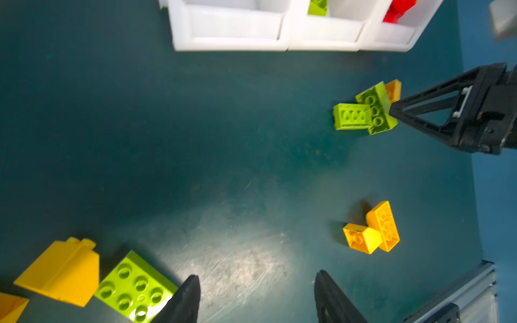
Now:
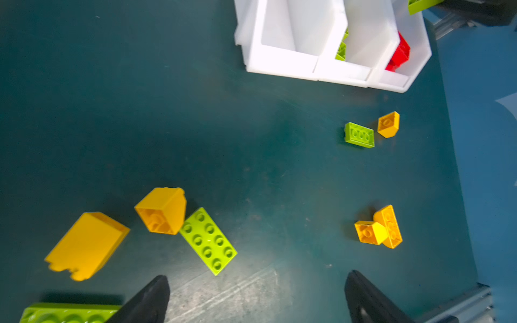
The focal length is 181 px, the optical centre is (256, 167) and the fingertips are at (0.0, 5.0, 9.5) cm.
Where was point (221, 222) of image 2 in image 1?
[164, 263]
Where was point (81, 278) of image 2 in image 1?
out of view
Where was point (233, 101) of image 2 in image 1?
[165, 96]
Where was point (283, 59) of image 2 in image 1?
[229, 23]
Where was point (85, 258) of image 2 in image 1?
out of view
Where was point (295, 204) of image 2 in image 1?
[266, 219]
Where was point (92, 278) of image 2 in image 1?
out of view
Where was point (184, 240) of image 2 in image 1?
[106, 305]
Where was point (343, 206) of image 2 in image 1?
[330, 209]
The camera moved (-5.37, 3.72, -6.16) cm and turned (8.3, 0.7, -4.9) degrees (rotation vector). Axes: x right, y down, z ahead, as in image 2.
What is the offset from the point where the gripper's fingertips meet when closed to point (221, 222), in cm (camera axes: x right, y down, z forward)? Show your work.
Same point in image 1: (164, 263)
Lens distortion: small
Without the rotation = (164, 263) rotated by (-8.3, -0.7, 4.9) degrees = (143, 291)
Parallax in x = 143 - 221 = -78 px
Pixels from centre = 143 - 256 = -113 px
Depth = (focal length * move right - pixels from centre * move ahead) / parallax = (181 * (-5.37) - (-113) * (-6.16)) / (-78) = (-971.97 - 696.08) / (-78) = -1668.05 / (-78) = 21.4 cm
Right of the camera ≈ -4.1 cm
Down from the camera ≈ 6.1 cm
From the fingertips = (right, down, depth) - fingertips = (-4.1, 6.1, 21.4) - (0.0, 5.0, 9.5) = (-4.1, 1.1, 11.9) cm
Is that point where the fingertips would close? no
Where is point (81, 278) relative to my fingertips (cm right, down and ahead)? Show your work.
Same point in image 1: out of view, so can't triangulate
Estimated depth ≈ 14.0 cm
Right of the camera ≈ -13.6 cm
Down from the camera ≈ 8.1 cm
From the fingertips = (right, down, depth) - fingertips = (-13.6, 8.1, 14.0) - (0.0, 5.0, 9.5) = (-13.6, 3.1, 4.5) cm
Is that point where the fingertips would close? no
